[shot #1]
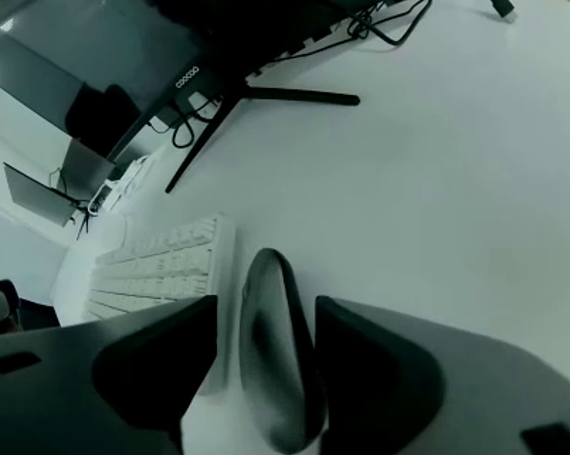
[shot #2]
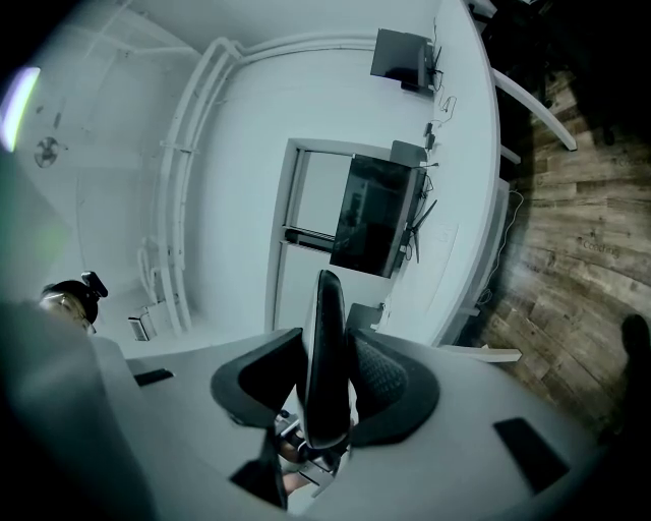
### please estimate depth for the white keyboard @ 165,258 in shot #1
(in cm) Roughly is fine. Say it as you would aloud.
eighteen centimetres

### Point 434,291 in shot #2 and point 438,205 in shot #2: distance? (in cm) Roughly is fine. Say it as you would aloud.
forty-one centimetres

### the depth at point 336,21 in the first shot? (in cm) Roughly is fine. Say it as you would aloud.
twenty-four centimetres

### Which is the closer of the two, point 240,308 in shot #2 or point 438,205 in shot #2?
point 438,205 in shot #2

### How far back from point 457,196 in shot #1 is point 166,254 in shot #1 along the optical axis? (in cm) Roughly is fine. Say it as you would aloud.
seven centimetres

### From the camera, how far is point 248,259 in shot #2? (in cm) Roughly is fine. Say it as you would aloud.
one hundred thirty-three centimetres

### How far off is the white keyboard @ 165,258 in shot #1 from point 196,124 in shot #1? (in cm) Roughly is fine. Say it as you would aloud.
thirty-four centimetres

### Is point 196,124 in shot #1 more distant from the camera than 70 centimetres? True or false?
false

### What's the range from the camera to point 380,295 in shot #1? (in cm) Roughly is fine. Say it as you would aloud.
twelve centimetres

